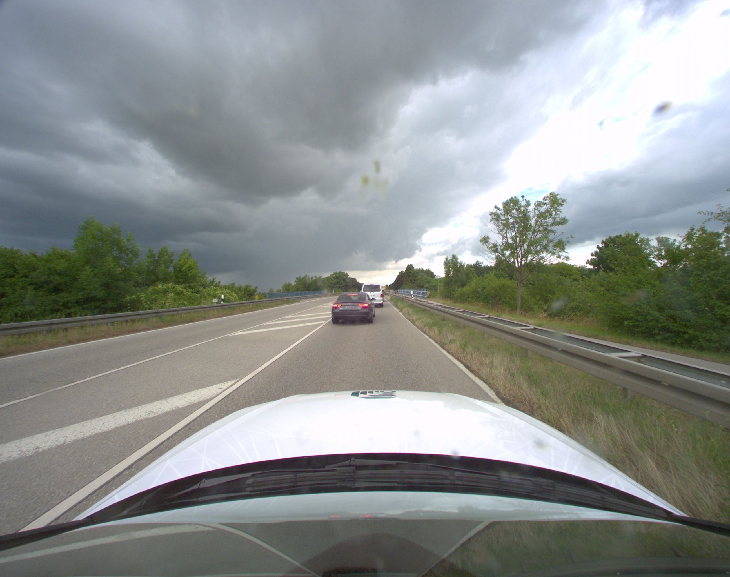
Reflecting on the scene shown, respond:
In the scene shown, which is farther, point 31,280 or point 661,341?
point 31,280

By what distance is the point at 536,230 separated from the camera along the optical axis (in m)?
13.3

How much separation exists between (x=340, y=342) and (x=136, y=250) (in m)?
13.7

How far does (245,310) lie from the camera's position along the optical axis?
20.0 meters

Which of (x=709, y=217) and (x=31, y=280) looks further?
(x=31, y=280)

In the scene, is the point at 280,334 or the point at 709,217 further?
the point at 280,334

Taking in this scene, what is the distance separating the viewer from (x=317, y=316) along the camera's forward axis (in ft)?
50.3

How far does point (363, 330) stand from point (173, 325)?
9.14 metres

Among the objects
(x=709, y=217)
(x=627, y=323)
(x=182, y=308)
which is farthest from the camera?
(x=182, y=308)

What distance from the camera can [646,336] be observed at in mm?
7504

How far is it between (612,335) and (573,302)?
18.5 ft

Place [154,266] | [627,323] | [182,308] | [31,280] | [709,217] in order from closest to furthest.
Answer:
1. [709,217]
2. [627,323]
3. [31,280]
4. [182,308]
5. [154,266]

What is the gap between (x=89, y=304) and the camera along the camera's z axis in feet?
42.3

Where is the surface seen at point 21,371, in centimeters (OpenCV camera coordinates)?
(-693, 165, 543)

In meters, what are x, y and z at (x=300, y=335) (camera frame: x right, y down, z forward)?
(-2.34, 1.60, 9.13)

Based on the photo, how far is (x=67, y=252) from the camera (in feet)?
44.0

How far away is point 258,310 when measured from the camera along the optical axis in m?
21.0

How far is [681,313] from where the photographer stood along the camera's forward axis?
6.45 m

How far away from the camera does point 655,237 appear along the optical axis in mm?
9218

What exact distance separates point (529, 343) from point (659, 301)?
18.0 feet

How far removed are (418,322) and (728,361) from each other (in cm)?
749

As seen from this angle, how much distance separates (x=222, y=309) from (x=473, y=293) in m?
19.7

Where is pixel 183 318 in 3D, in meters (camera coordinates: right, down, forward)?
(-9.51, 1.58, 13.91)
